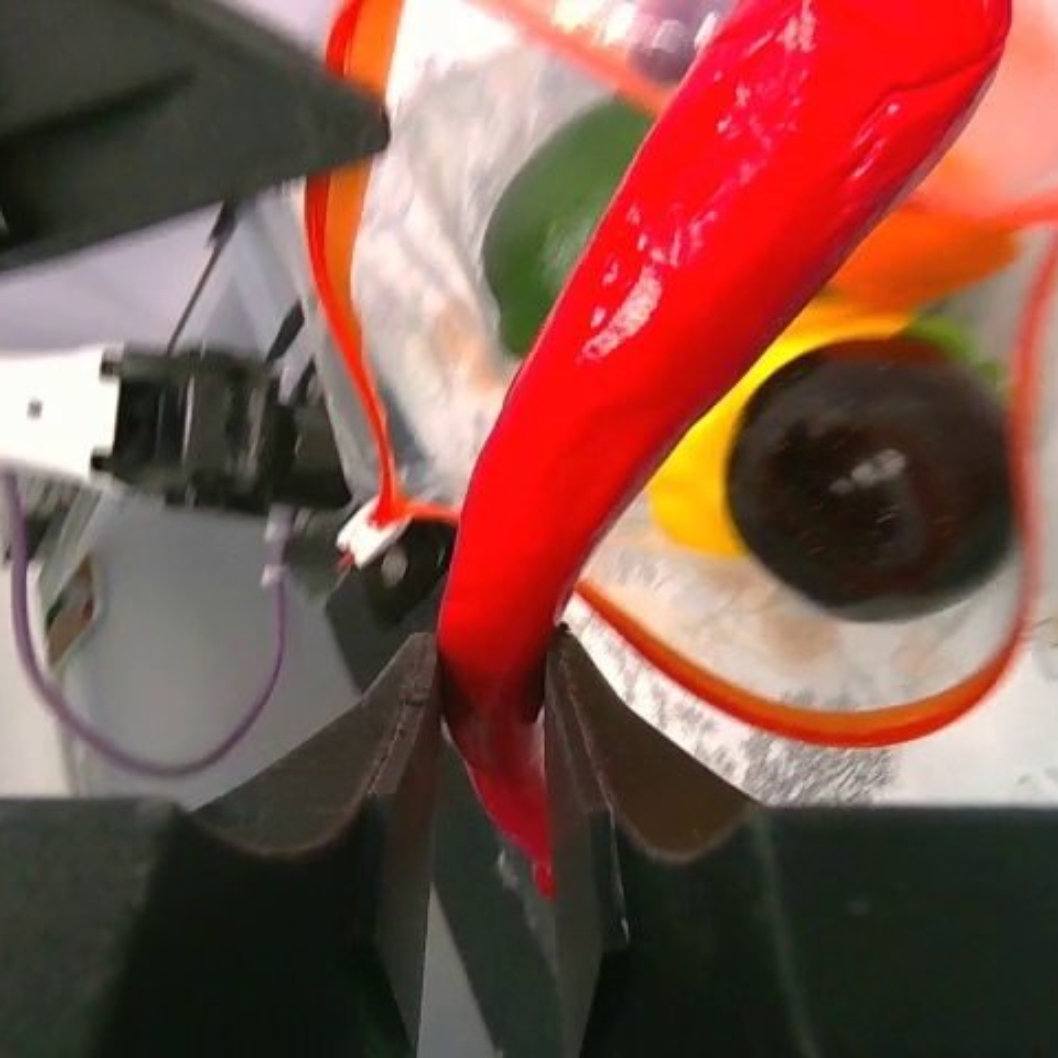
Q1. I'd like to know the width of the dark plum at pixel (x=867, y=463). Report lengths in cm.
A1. 5.7 cm.

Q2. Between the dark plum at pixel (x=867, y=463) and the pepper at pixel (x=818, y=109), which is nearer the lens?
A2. The pepper.

